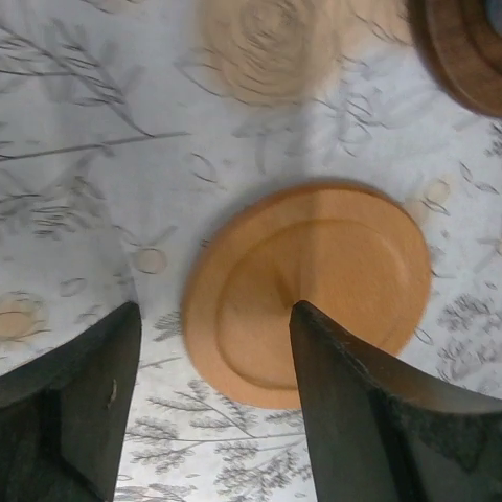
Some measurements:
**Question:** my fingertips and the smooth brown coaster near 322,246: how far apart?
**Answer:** roughly 4.2 cm

